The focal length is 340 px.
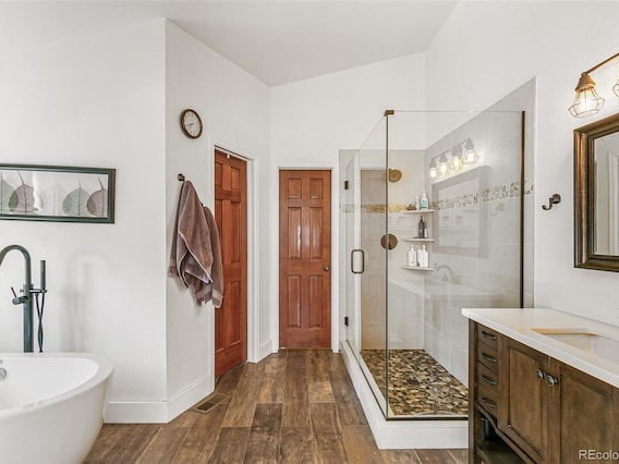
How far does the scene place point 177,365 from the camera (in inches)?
94.4

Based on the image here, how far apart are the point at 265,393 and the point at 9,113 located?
275cm

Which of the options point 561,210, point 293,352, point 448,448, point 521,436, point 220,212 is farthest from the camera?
point 293,352

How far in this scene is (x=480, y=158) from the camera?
2350 millimetres

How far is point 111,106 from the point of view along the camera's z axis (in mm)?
2271

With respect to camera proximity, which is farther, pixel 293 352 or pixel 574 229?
pixel 293 352

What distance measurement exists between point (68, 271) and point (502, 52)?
10.6 feet

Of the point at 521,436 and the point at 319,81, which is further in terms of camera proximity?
the point at 319,81

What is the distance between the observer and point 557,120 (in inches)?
68.3

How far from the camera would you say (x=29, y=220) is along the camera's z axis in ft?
7.37

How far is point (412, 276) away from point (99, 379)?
2.19 metres

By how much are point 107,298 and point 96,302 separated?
0.26 ft

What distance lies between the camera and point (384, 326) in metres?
2.66

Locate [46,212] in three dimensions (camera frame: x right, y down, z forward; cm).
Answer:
(-179, -13, 224)

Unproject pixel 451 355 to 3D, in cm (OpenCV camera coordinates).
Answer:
(111, 97, 268)

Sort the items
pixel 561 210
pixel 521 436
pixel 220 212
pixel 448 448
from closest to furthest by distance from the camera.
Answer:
pixel 521 436
pixel 561 210
pixel 448 448
pixel 220 212

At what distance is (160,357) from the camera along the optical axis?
2.29 meters

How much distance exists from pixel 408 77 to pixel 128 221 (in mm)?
3065

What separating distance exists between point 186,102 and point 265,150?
1124 millimetres

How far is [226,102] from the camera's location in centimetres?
299

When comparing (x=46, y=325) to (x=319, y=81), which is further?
(x=319, y=81)

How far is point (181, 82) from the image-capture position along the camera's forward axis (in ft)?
8.08

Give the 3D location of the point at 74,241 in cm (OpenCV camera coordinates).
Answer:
(-161, 6, 227)
